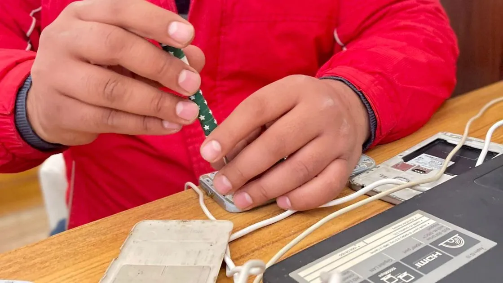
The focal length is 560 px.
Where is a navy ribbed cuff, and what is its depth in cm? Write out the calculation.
Location: (26, 124)
Edges: (18, 91), (41, 151)
Size in pixels = √((41 − 18)² + (151 − 91)²) = 64 px
True size ≈ 5.5 cm
Distance from the camera = focal length × true size / size in pixels = 560 × 5.5 / 64 = 48.1 cm
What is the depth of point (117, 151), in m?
0.610
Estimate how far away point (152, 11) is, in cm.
38.7
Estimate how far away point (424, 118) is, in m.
0.569
